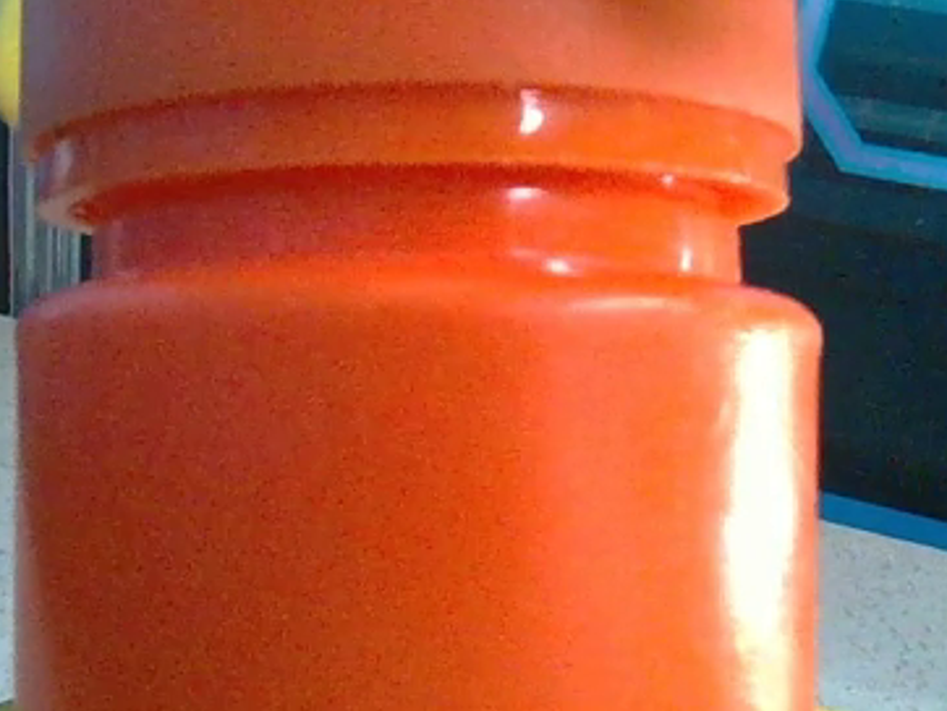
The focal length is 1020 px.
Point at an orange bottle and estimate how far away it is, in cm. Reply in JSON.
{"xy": [414, 586], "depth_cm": 4.4}
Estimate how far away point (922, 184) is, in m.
0.598
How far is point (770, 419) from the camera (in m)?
0.051
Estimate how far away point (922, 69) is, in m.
0.579
